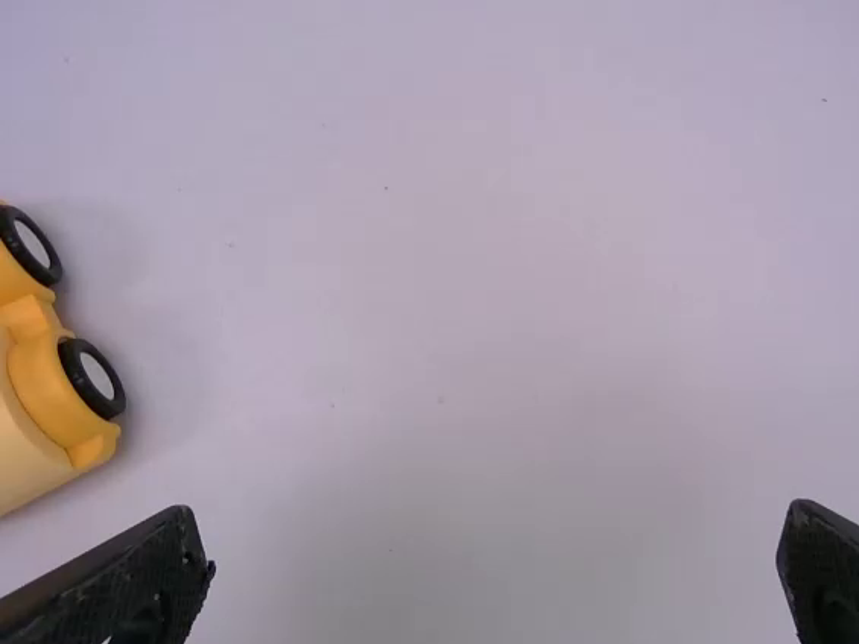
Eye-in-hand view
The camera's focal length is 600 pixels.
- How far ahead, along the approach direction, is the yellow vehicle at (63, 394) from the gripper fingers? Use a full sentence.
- The along-axis distance from the fingertips to the yellow vehicle at (63, 394) works out to 64 millimeters.
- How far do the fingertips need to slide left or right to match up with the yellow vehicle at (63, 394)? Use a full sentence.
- The left/right gap between the gripper fingers and the yellow vehicle at (63, 394) measures 115 millimeters left.
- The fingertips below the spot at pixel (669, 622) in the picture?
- No.
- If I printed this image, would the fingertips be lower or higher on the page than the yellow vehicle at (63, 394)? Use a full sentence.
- The fingertips are lower in the image.
